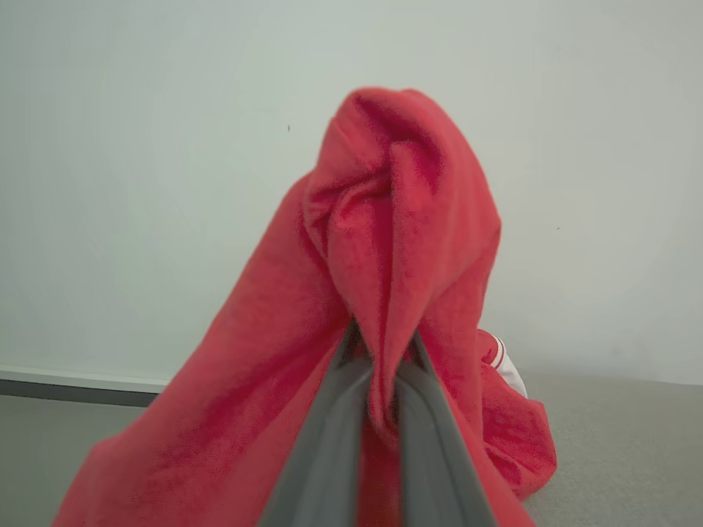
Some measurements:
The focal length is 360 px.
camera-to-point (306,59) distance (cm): 55.0
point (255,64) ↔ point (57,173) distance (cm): 34.1
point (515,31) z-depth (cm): 54.9
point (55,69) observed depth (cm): 53.1
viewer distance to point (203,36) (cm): 53.3
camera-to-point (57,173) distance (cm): 57.5
